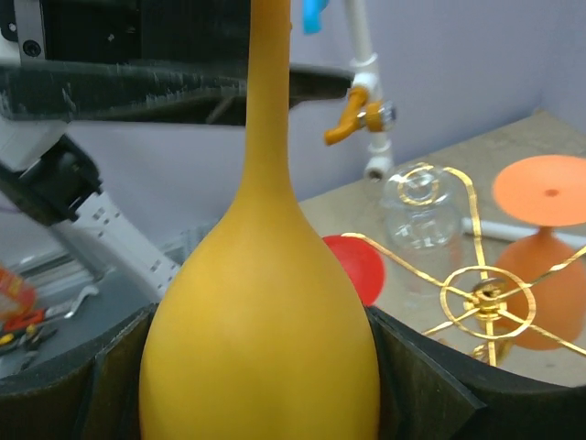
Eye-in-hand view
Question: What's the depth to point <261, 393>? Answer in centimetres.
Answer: 9.6 centimetres

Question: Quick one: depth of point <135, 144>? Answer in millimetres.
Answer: 731 millimetres

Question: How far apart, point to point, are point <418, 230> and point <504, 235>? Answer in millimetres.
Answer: 396 millimetres

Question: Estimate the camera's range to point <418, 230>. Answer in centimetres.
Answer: 34.0 centimetres

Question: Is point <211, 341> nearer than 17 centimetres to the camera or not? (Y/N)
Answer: Y

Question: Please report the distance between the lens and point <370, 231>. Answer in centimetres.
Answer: 76.5 centimetres

